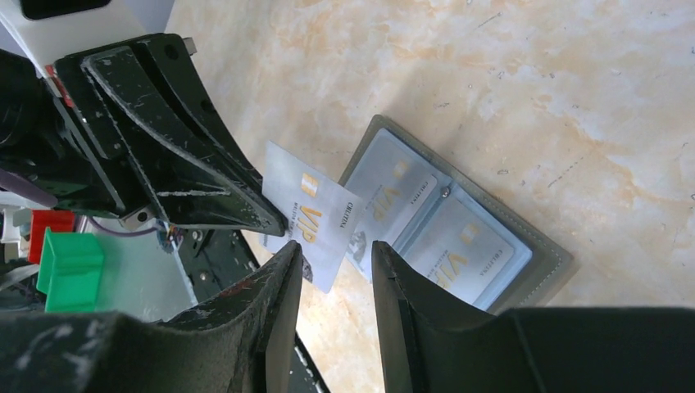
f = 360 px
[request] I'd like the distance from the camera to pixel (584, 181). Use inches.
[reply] Estimated at 7.1 inches.
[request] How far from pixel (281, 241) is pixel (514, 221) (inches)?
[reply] Looks like 5.2 inches.
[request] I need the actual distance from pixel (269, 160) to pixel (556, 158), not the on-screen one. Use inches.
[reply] Approximately 6.0 inches.
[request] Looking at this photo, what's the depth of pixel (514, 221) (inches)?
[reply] Looks like 7.8 inches.
